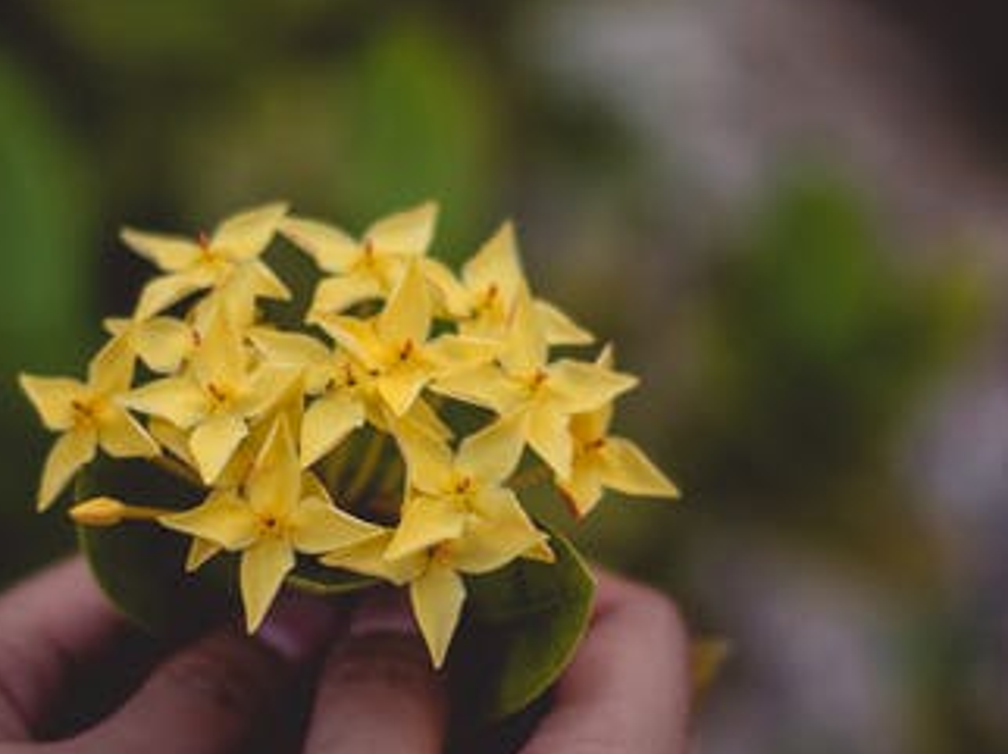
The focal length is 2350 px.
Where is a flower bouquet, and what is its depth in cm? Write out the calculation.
Location: (349, 442)
Opposite edges: (23, 380), (674, 492)
Apparent size = sqrt((674 - 23)^2 + (492 - 380)^2) = 661 px
Physical size ≈ 10.0 cm
Depth = focal length * physical size / apparent size = 2350 * 10.0 / 661 = 35.6 cm
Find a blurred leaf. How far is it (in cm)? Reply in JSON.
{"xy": [7, 211], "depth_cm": 53.5}
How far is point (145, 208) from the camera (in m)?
0.610
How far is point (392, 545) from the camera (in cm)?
33.6
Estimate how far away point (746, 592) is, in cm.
76.2
